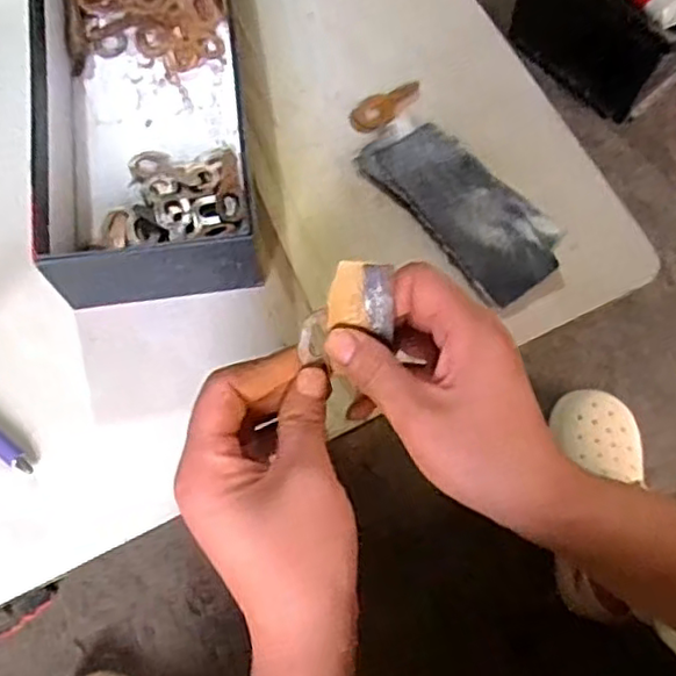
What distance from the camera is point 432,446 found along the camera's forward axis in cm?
30.8

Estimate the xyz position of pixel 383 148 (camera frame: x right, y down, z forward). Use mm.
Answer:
(31, -127, 490)

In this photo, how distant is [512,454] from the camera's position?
0.977 feet

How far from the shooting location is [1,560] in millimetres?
405

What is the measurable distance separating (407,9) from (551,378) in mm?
495

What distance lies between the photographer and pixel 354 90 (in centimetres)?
51.4

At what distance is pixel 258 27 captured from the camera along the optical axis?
0.532 m

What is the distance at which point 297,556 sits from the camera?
0.926 ft

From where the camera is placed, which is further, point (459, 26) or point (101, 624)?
point (101, 624)

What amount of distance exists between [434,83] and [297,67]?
97mm

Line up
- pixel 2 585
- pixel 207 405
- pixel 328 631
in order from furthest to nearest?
pixel 2 585, pixel 207 405, pixel 328 631

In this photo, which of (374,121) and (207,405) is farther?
(374,121)

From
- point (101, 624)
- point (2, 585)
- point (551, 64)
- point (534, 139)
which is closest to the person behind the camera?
point (2, 585)

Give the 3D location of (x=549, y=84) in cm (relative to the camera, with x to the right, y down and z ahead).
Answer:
(29.9, -35.7, 102.7)

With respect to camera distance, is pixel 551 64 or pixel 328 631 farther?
pixel 551 64

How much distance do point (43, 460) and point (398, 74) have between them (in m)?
0.347

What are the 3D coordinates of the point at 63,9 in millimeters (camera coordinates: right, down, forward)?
(-188, -225, 508)

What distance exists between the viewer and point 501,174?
0.495 metres

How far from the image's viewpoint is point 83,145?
0.486 meters

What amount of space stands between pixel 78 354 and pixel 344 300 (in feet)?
0.649

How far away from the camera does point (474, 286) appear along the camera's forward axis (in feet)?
1.499

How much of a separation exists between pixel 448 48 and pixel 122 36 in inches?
9.10

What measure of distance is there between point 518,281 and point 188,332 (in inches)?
8.19
